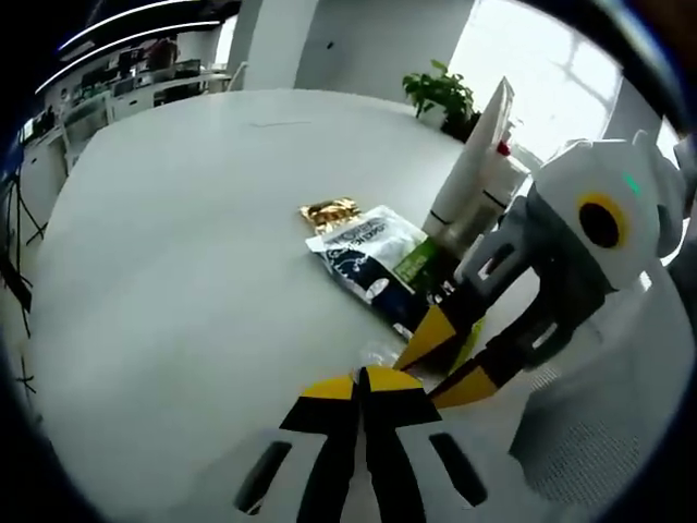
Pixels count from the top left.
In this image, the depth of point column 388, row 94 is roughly 2.23 meters.
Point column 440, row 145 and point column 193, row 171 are 0.70 meters apart.
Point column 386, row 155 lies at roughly 0.41 meters from the camera.
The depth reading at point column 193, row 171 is 0.23 meters.
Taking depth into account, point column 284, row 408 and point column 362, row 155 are 0.38 meters apart.
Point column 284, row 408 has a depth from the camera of 0.10 meters.
